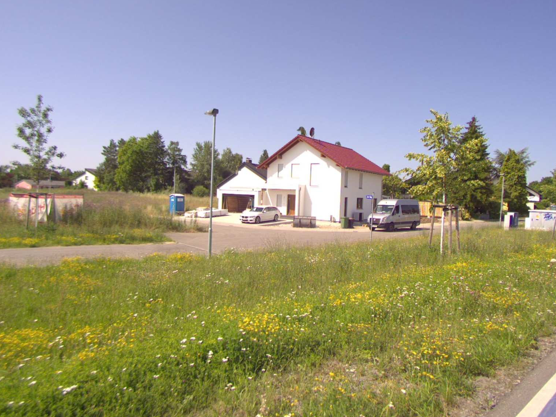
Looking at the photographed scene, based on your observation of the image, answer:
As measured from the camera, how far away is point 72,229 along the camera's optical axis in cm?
1777

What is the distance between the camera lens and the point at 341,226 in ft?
107

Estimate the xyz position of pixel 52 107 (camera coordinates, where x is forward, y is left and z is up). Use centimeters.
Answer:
(1567, 962, 415)

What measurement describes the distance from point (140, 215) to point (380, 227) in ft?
64.5

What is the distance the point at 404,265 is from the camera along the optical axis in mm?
8663

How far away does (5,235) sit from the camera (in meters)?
14.5

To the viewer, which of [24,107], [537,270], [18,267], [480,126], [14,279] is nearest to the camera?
[537,270]

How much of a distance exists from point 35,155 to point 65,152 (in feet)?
4.36

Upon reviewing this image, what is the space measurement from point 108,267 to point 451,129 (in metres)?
10.1

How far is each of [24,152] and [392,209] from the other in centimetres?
2445

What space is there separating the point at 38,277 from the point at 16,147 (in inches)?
383

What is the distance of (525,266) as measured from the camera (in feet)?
25.3

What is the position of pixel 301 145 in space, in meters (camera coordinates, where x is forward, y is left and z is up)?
(36.88, -2.40, 6.21)

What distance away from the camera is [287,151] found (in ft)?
124

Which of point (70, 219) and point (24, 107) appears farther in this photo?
point (70, 219)

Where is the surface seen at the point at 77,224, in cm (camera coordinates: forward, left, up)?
(1893, 1030, -80)

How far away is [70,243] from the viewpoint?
566 inches

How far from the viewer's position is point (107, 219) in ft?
67.3

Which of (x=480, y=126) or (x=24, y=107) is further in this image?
(x=480, y=126)

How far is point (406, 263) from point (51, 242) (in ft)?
42.7

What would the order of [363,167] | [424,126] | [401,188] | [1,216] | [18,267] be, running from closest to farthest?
[18,267], [424,126], [1,216], [363,167], [401,188]

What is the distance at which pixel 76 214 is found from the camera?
19722 mm

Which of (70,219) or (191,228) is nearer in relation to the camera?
(70,219)
